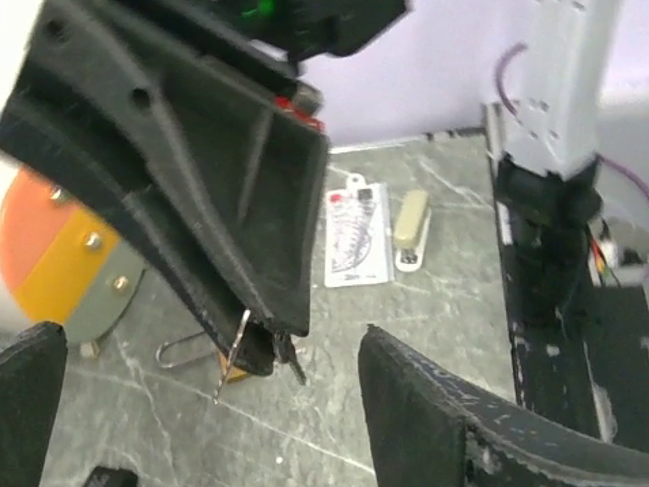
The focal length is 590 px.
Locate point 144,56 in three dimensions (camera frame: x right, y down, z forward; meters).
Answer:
(-0.055, -0.057, 0.175)

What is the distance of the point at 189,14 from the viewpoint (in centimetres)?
19.1

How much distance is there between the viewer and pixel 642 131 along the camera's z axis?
79.8 cm

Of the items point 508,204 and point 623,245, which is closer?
point 508,204

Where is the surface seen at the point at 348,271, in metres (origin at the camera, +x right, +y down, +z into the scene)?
(0.027, 0.034, 0.732)

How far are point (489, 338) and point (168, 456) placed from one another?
1.181 ft

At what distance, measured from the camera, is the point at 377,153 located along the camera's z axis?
2.893 feet

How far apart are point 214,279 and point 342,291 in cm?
55.1

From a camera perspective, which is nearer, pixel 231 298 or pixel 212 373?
pixel 231 298

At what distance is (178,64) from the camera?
0.591ft

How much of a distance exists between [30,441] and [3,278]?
0.516 meters

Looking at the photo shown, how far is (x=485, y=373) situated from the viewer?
2.001 feet

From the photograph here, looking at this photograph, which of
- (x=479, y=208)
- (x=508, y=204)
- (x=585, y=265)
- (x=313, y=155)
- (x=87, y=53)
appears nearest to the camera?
(x=87, y=53)

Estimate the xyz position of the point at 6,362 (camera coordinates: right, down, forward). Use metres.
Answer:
(-0.061, 0.023, 0.104)

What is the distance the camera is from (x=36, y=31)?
16.9 centimetres

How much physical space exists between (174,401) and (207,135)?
53.1cm

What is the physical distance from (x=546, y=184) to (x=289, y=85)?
1.347 feet

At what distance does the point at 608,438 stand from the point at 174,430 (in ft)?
1.367

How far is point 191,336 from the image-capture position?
708mm

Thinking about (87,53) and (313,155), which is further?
(313,155)

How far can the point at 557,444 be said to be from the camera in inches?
3.20

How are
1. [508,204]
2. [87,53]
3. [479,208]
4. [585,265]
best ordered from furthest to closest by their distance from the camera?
[479,208]
[585,265]
[508,204]
[87,53]

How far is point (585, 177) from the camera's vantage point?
1.857 feet
